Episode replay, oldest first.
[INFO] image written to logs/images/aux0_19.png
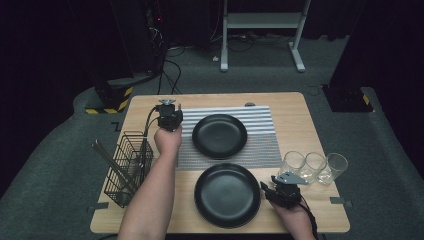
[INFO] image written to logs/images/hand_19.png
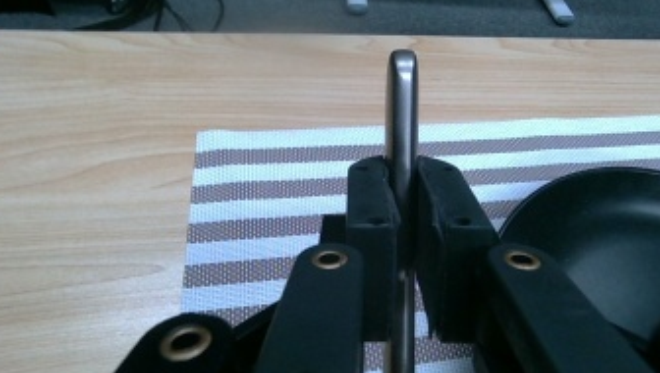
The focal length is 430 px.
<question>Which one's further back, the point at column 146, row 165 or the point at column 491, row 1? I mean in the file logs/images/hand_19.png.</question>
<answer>The point at column 491, row 1.</answer>
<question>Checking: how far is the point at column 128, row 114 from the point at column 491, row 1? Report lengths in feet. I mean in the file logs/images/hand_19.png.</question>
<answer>About 5.0 feet.</answer>
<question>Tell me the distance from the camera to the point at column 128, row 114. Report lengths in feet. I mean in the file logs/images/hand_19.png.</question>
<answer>About 0.8 feet.</answer>
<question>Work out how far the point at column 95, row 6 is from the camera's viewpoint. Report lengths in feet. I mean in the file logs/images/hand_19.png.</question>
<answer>About 4.1 feet.</answer>
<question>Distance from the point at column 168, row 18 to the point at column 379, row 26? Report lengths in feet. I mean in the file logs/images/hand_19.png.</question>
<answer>About 2.1 feet.</answer>
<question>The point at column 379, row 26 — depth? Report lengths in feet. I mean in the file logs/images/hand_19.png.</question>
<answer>About 4.4 feet.</answer>
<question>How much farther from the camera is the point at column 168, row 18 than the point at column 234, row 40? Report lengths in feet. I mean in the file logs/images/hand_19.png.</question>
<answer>About 3.3 feet.</answer>
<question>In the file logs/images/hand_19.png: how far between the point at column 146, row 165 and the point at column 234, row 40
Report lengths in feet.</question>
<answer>About 0.4 feet.</answer>
